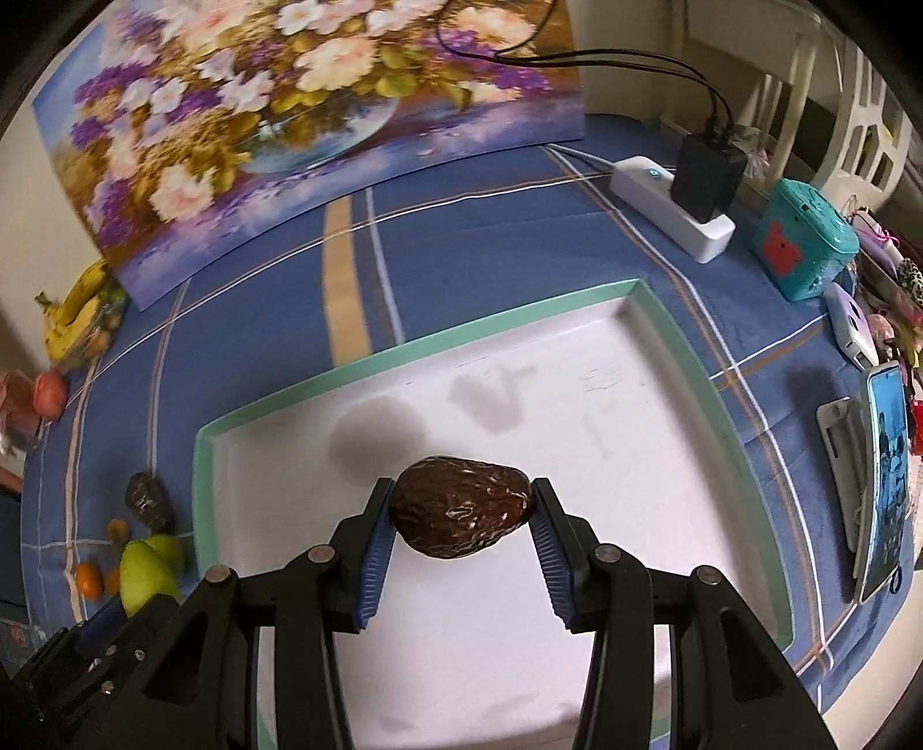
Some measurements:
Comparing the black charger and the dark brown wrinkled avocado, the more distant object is the black charger.
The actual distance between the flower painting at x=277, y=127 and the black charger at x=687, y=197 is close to 36.9 centimeters.
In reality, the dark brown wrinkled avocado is 4.2 centimeters wide.
